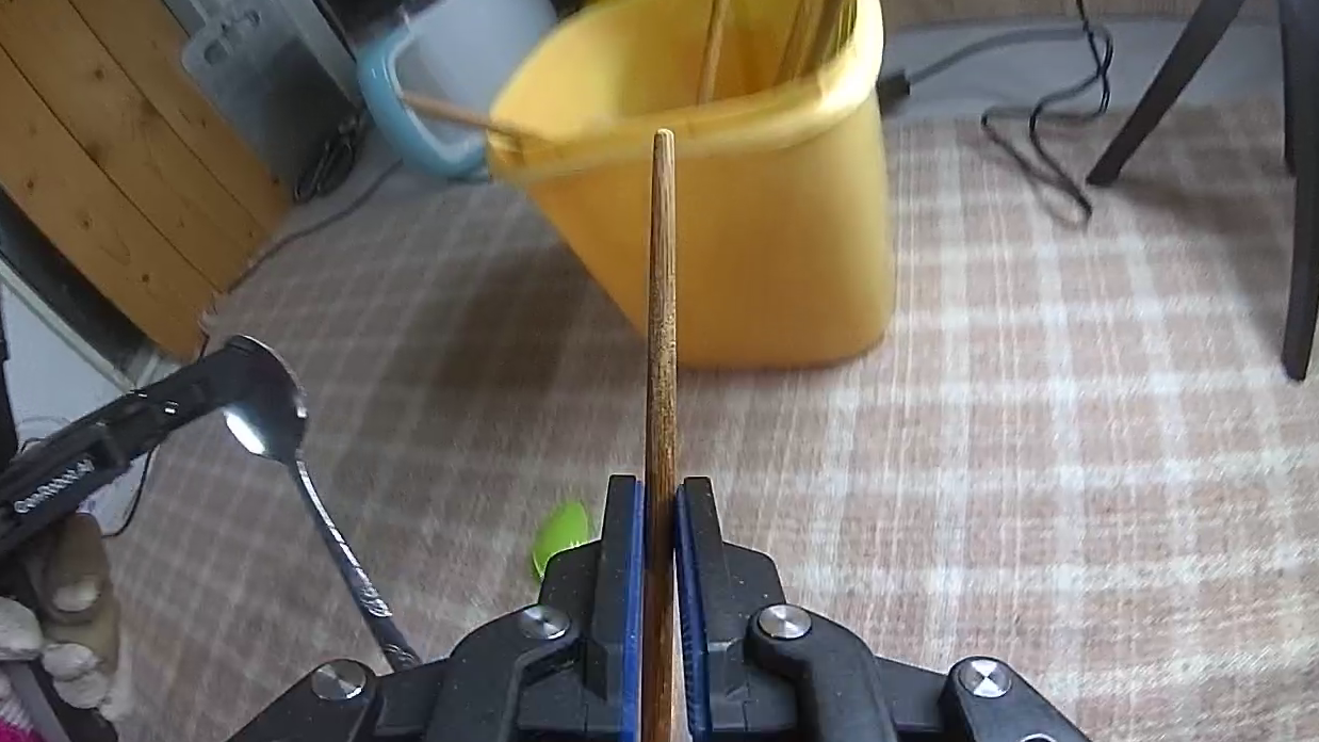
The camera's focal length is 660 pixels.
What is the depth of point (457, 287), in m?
0.431
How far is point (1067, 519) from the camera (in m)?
0.197
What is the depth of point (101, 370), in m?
0.487
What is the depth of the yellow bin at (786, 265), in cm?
22.8
